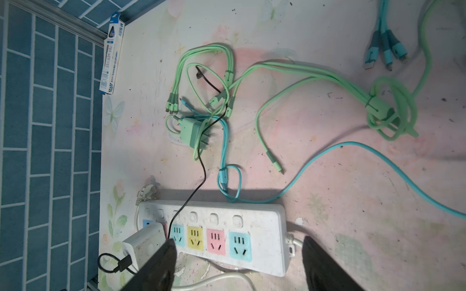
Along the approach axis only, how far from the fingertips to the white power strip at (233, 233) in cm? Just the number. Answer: 10.0
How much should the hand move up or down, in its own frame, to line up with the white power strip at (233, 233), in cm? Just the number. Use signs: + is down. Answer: 11.7
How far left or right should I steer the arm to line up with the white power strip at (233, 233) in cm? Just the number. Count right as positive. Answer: -0.3
